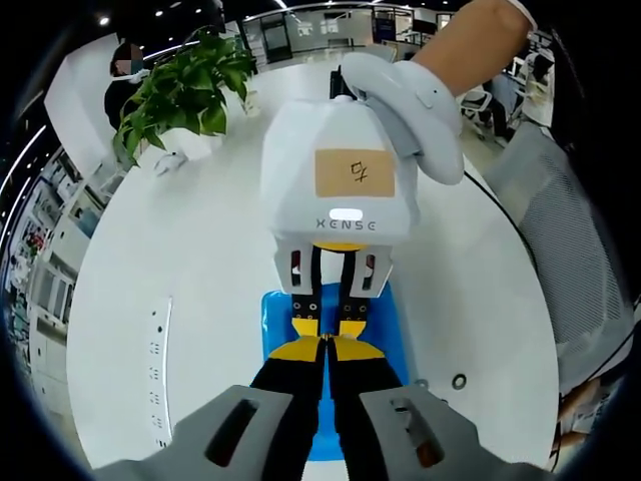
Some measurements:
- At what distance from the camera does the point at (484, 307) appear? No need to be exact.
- Close to 20 cm.
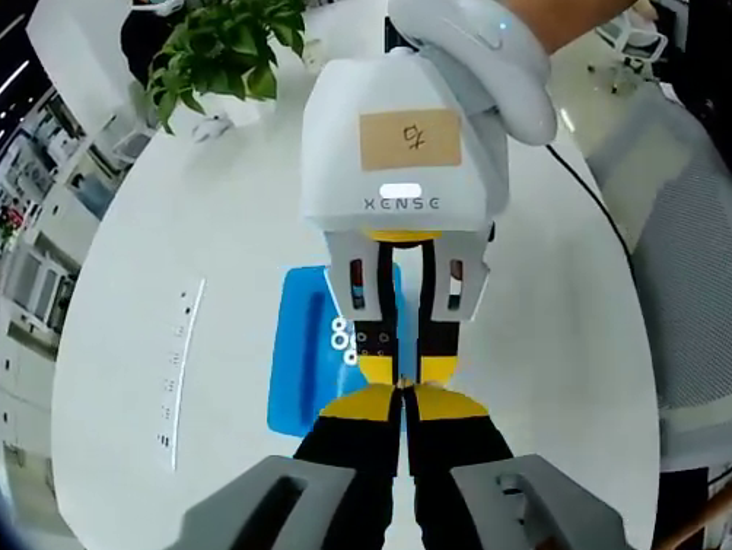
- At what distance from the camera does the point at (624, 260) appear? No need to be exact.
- Close to 26 cm.
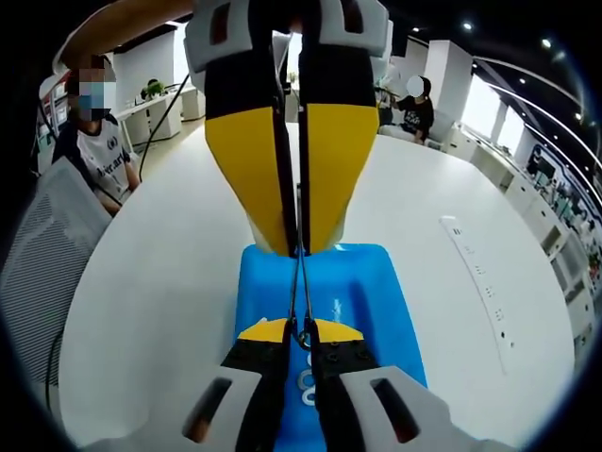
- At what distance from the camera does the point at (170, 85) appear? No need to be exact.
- Close to 265 cm.
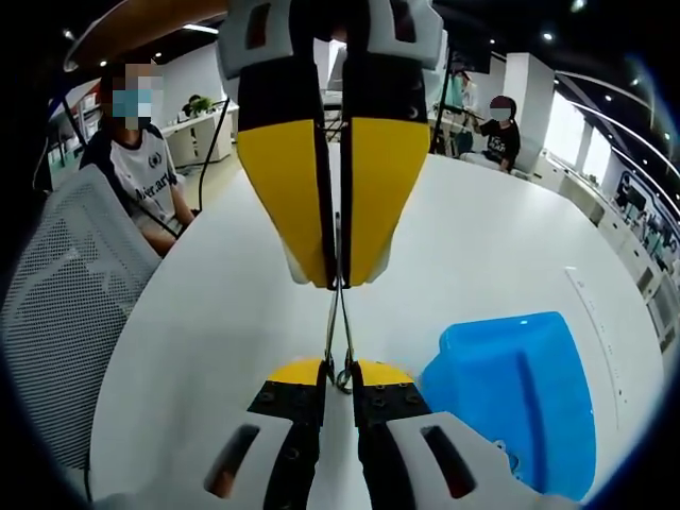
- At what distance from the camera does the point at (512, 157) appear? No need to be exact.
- Close to 137 cm.
